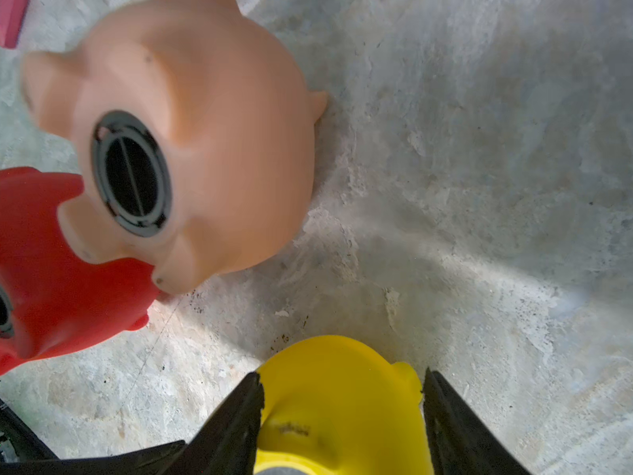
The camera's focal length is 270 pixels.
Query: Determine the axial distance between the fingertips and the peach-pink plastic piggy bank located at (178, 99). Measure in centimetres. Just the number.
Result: 2.5
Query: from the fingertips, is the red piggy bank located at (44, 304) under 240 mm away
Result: Yes.
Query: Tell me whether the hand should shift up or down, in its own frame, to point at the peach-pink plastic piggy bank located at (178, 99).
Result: up
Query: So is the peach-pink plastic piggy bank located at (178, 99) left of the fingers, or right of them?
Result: left
